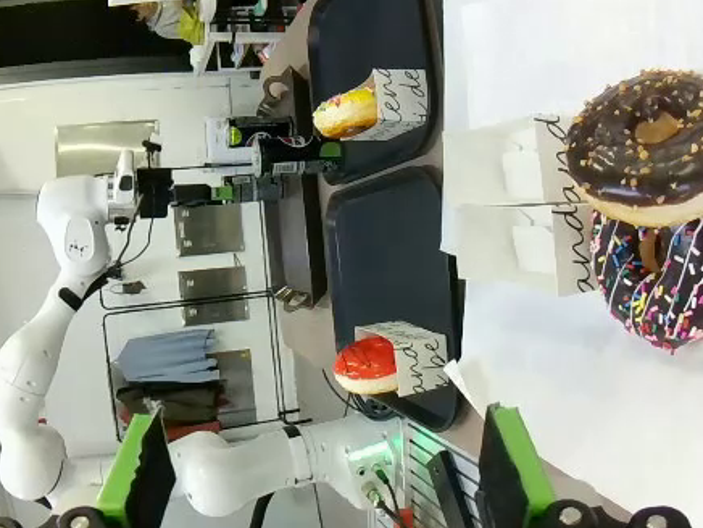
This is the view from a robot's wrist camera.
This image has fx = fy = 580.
### Estimate depth: the surface at (255, 467). Answer in inches. Answer in JSON.
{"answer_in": 39}

### I'm wondering how far the surface at (255, 467) is from the surface at (503, 29). Answer in inches. Answer in JSON.
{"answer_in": 34}

### Find the depth of the surface at (478, 7). Answer in inches. Answer in JSON.
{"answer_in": 16}

### Relative to the camera, is the surface at (349, 126) nearer than the surface at (184, 362)? Answer in JSON.
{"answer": true}

### Is the surface at (503, 29) or is the surface at (292, 297) the farther one from the camera? Answer in JSON.
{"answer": "surface at (292, 297)"}

